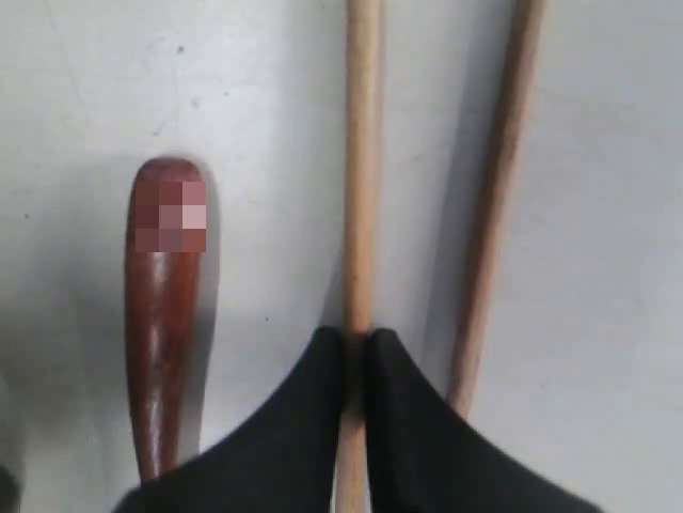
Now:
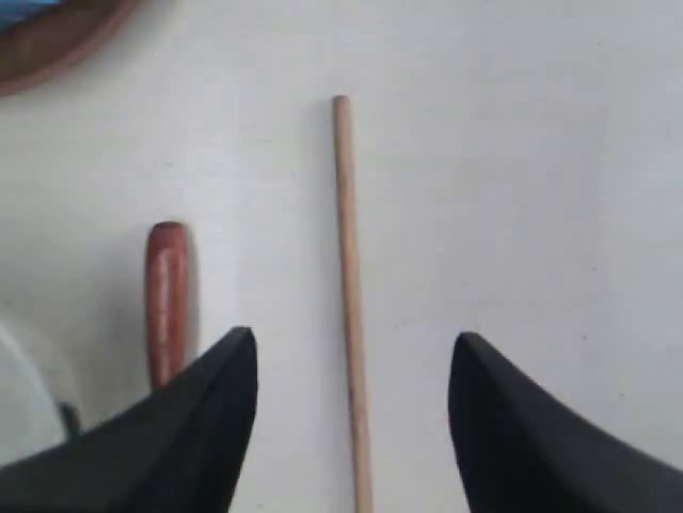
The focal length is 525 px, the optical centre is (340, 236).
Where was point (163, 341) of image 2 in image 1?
[149, 364]
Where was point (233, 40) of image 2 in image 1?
out of view
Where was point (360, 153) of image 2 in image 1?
[550, 90]
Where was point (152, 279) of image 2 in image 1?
[137, 262]
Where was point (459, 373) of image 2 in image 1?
on the gripper
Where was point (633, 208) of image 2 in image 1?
out of view
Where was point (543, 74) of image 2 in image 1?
out of view
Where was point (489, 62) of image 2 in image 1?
out of view
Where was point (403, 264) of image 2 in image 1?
[569, 297]
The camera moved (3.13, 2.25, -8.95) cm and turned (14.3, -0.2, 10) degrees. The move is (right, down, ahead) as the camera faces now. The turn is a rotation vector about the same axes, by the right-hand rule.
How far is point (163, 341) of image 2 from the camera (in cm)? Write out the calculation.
Match in image 1: (149, 364)
Lens distortion: small
Without the rotation = (149, 364) rotated by (-14.3, 0.2, -10) degrees = (170, 551)
Shift in y = 551 − 341 = 210 px
Pixels from centre = 551 − 236 = 315 px
Depth = (focal length × move down − pixels from centre × move ahead) ÷ shift = (525 × 2.25 − 315 × (-8.95)) ÷ 210 = (1181.25 − (-2819.25)) ÷ 210 = 4000.5 ÷ 210 = 19.1 cm
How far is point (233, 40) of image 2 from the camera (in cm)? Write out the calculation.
Match in image 1: out of view, so can't triangulate
Estimated depth ≈ 19.8 cm
